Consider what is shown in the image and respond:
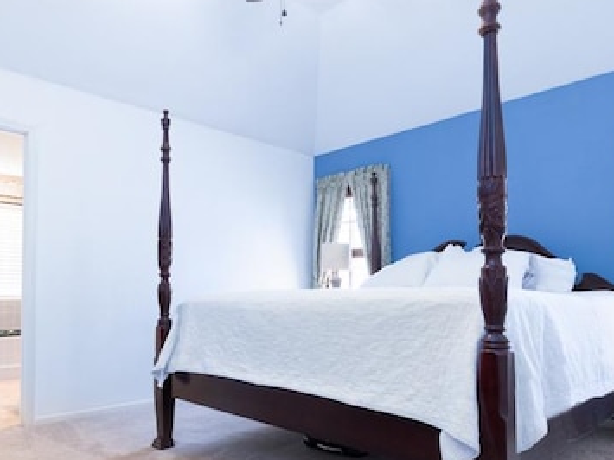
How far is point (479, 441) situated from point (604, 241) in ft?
8.56

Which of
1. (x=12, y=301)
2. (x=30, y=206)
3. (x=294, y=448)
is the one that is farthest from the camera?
(x=12, y=301)

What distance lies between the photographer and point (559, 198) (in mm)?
3757

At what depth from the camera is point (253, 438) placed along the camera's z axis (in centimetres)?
292

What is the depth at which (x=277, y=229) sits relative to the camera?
5073 millimetres

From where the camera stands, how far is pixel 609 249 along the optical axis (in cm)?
350

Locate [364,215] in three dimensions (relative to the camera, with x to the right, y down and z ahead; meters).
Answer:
(0.54, -0.12, 4.91)

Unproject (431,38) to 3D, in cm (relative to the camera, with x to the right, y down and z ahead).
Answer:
(94, -145, 408)

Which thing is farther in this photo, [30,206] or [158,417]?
[30,206]

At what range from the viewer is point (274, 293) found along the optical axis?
8.12 feet

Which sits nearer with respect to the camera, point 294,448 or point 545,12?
point 294,448

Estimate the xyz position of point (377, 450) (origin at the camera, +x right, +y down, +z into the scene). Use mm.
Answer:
(250, 792, 1723)

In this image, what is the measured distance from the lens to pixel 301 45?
4568mm

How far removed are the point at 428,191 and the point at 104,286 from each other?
284 cm

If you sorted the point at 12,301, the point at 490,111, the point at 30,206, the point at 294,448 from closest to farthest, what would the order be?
the point at 490,111, the point at 294,448, the point at 30,206, the point at 12,301

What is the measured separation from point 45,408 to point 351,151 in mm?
3606

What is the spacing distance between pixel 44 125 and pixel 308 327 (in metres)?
2.62

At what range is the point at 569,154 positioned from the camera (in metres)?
3.74

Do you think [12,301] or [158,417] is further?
[12,301]

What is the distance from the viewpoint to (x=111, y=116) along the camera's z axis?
12.7 ft

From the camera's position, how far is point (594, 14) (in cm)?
347

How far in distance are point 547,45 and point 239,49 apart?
2.27 meters

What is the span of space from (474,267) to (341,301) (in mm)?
1786
